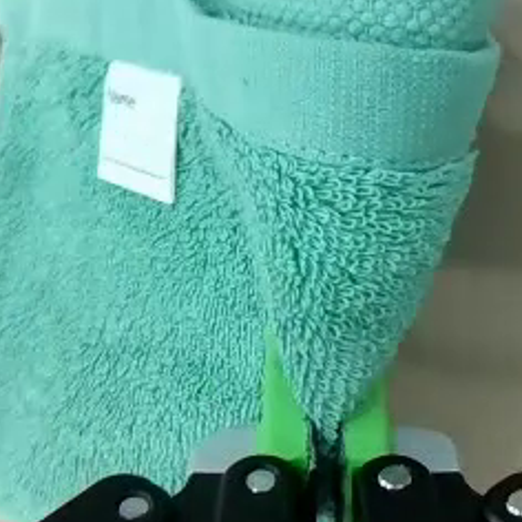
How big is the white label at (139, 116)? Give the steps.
Real size ≈ 2.9 cm
Edges: (135, 191), (143, 70)
Apparent size = √((143 - 135)² + (191 - 70)²) = 121 px
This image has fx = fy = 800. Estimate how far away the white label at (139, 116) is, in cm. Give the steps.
Depth = focal length × real size / apparent size = 800 × 2.9 / 121 = 19.2 cm
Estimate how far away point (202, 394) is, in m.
0.176
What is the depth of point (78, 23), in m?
0.192
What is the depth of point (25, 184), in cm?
20.4
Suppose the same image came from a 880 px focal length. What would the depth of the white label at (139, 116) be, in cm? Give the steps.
Depth = focal length × real size / apparent size = 880 × 2.9 / 121 = 21.1 cm
